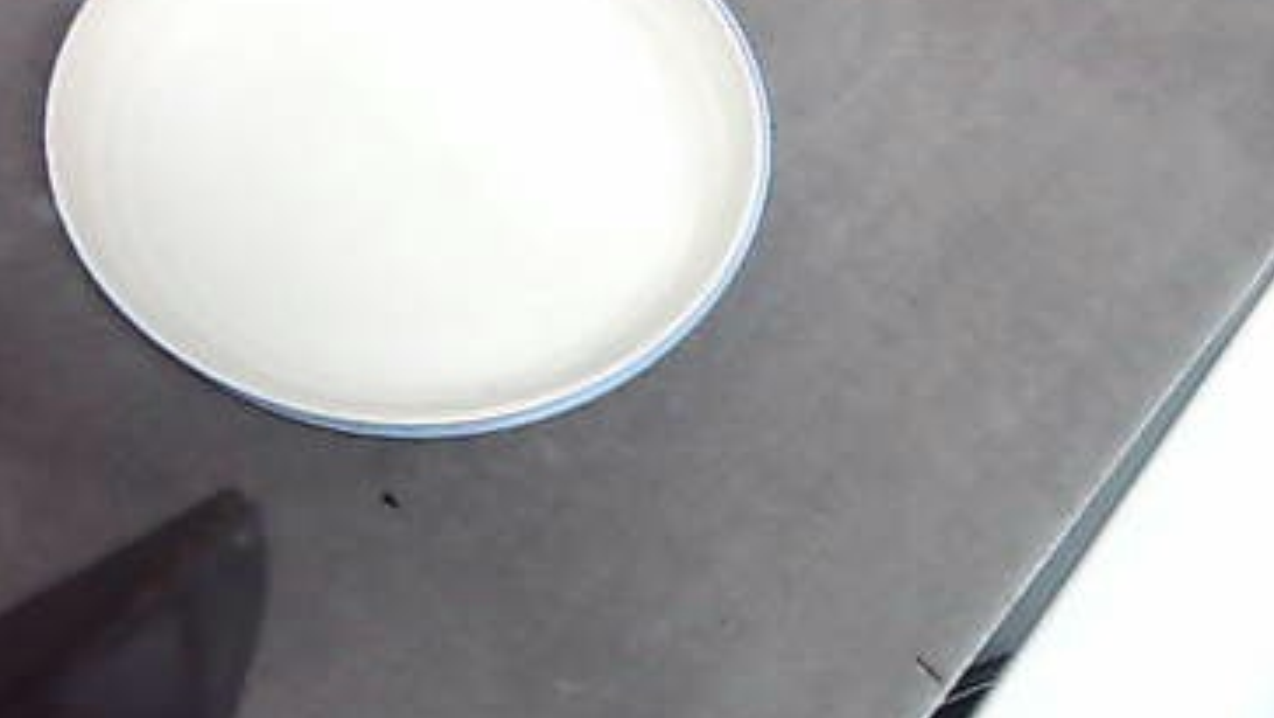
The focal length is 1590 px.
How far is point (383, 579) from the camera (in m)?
0.43
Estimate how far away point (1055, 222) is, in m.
0.53
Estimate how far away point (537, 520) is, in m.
0.45
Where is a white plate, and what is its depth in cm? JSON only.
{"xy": [411, 134], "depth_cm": 50.2}
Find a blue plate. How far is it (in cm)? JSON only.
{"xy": [705, 288], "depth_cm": 48.3}
